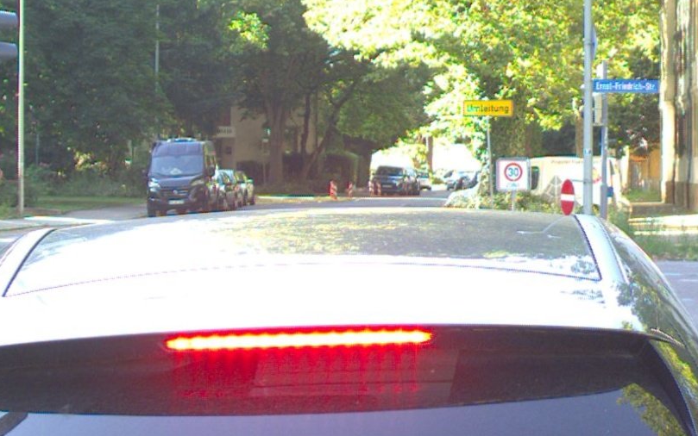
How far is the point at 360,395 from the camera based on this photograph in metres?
4.03

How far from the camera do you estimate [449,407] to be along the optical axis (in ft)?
13.5

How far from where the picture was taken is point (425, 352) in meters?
4.15

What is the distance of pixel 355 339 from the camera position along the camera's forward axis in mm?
4143

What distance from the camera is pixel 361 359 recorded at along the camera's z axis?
13.0 feet

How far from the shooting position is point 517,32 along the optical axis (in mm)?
62901

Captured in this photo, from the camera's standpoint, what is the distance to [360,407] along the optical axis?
4.03 meters

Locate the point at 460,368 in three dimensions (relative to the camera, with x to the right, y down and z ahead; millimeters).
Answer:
(149, 200, 3958)

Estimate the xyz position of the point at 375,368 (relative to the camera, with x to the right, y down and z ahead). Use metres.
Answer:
(0.04, 0.21, 4.06)

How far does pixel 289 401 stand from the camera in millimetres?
4151

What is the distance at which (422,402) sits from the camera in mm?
4082
